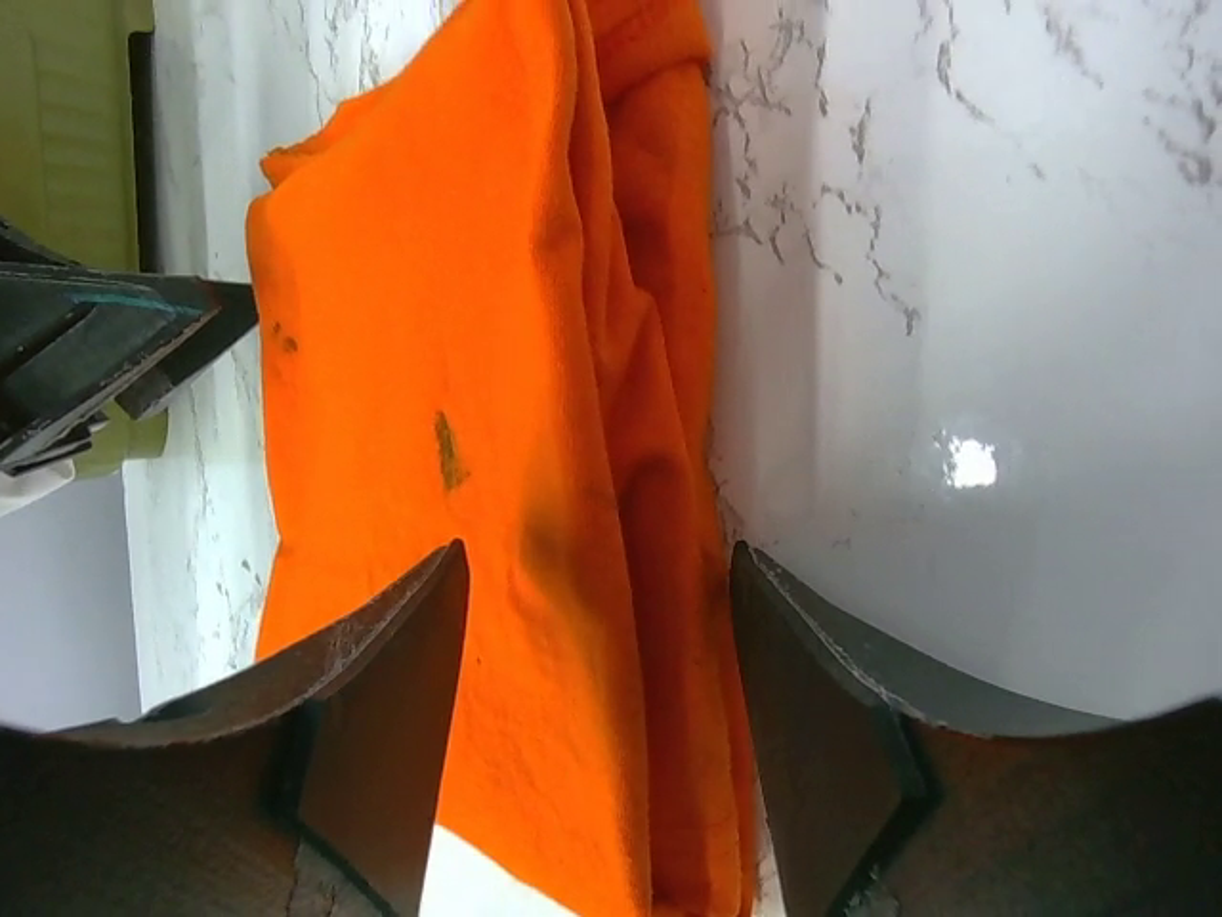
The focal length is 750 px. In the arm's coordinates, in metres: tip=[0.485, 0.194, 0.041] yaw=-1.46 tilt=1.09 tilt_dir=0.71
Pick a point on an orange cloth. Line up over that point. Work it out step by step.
Orange cloth: pixel (482, 266)
Going straight down, the gripper lands at: (597, 564)
Error right in the image ≈ -0.027 m
Error up in the image ≈ 0.062 m
Image right, in the arm's axes = (cos(yaw), sin(yaw)) = (cos(-1.46), sin(-1.46)) = (0.111, -0.994)
Image up, in the arm's axes = (-sin(yaw), cos(yaw)) = (0.994, 0.111)
Move = error right * image right + error up * image up = -0.027 * (0.111, -0.994) + 0.062 * (0.994, 0.111) = (0.059, 0.034) m
Goal = tip + move = (0.485, 0.194) + (0.059, 0.034) = (0.544, 0.228) m
Distance to move = sqrt(0.059^2 + 0.034^2) = 0.068 m
Lined up already (within 0.02 m)? 0.068 >= 0.02, so no
